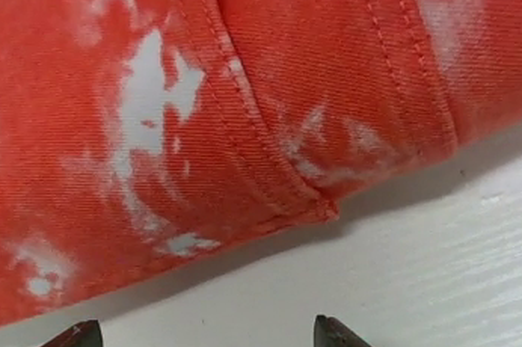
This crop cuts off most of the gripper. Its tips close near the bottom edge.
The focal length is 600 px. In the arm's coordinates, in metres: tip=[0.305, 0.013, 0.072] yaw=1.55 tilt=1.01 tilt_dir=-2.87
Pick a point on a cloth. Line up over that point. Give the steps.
Cloth: pixel (24, 101)
Going straight down, the gripper lands at: (274, 325)
Gap right in the image ≈ -0.054 m
Gap up in the image ≈ 0.065 m
Image right, in the arm's axes = (cos(yaw), sin(yaw)) = (cos(1.55), sin(1.55)) = (0.021, 1.000)
Image up, in the arm's axes = (-sin(yaw), cos(yaw)) = (-1.000, 0.021)
Move = gap right × image right + gap up × image up = -0.054 × (0.021, 1.000) + 0.065 × (-1.000, 0.021) = (-0.066, -0.053) m
Target = tip + move = (0.305, 0.013) + (-0.066, -0.053) = (0.239, -0.040) m
Length of the move = √((-0.066)² + (-0.053)²) = 0.085 m
Lined up already (within 0.02 m)? 0.085 ≥ 0.02, so no
